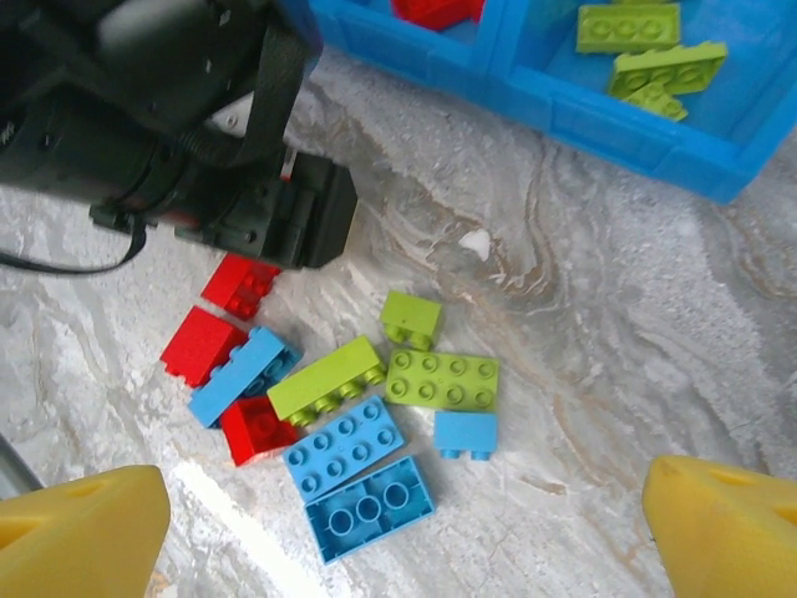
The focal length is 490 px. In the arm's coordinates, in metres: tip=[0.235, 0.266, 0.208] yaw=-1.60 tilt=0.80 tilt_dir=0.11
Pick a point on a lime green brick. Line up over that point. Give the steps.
Lime green brick: pixel (455, 383)
Where the gripper would land: (455, 479)
Offset right in the picture ~ 0.004 m
Offset up in the picture ~ 0.051 m
Picture right, in the arm's axes = (cos(yaw), sin(yaw)) = (cos(-1.60), sin(-1.60)) = (-0.029, -1.000)
Picture up, in the arm's axes = (-sin(yaw), cos(yaw)) = (1.000, -0.029)
Move = offset right * picture right + offset up * picture up = 0.004 * (-0.029, -1.000) + 0.051 * (1.000, -0.029) = (0.051, -0.005) m
Target = tip + move = (0.235, 0.266) + (0.051, -0.005) = (0.286, 0.261) m
Length of the move = sqrt(0.051**2 + (-0.005)**2) = 0.051 m
Lined up already (within 0.02 m)? 0.051 >= 0.02, so no
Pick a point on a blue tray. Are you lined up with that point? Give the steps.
Blue tray: pixel (513, 62)
Where the gripper would land: (455, 479)
Offset right in the picture ~ 0.049 m
Offset up in the picture ~ 0.222 m
Picture right, in the arm's axes = (cos(yaw), sin(yaw)) = (cos(-1.60), sin(-1.60)) = (-0.029, -1.000)
Picture up, in the arm's axes = (-sin(yaw), cos(yaw)) = (1.000, -0.029)
Move = offset right * picture right + offset up * picture up = 0.049 * (-0.029, -1.000) + 0.222 * (1.000, -0.029) = (0.221, -0.055) m
Target = tip + move = (0.235, 0.266) + (0.221, -0.055) = (0.456, 0.211) m
Length of the move = sqrt(0.221**2 + (-0.055)**2) = 0.228 m
Lined up (within 0.02 m)? 0.228 >= 0.02, so no
